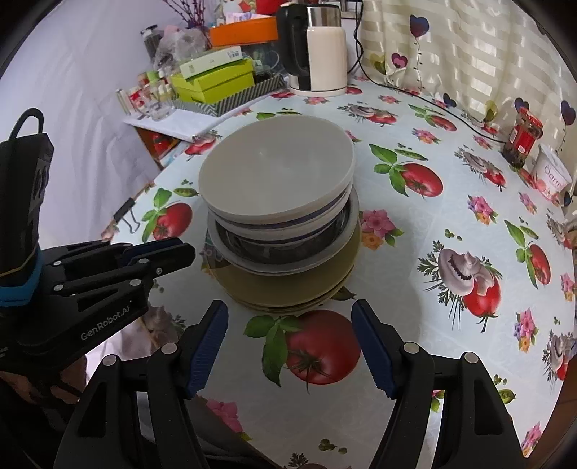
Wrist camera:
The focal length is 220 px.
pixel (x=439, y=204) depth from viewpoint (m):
0.234
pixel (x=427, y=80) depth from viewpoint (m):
0.369
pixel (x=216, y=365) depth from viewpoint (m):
0.176
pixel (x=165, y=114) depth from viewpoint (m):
0.513
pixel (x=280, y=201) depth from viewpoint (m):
0.126
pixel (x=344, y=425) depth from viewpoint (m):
0.136
